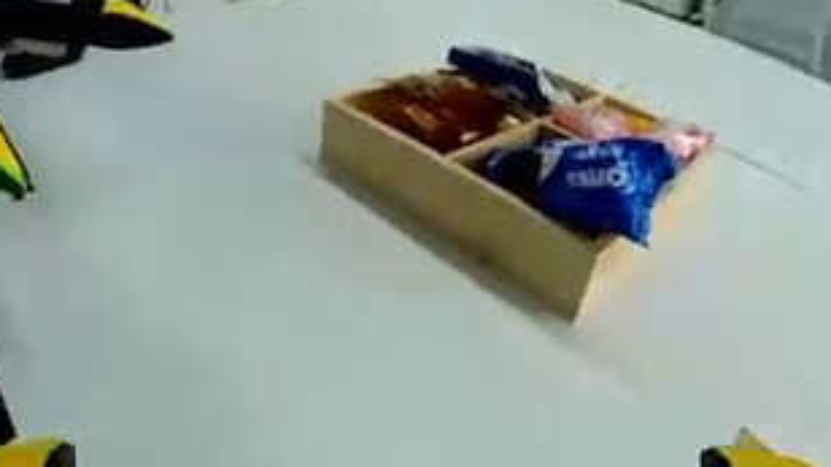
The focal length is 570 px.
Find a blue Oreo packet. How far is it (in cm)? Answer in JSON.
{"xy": [600, 187], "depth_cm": 24.4}
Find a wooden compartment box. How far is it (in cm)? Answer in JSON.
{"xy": [443, 193], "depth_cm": 31.2}
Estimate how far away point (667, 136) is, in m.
0.350
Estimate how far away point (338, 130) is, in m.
0.365
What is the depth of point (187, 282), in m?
0.275
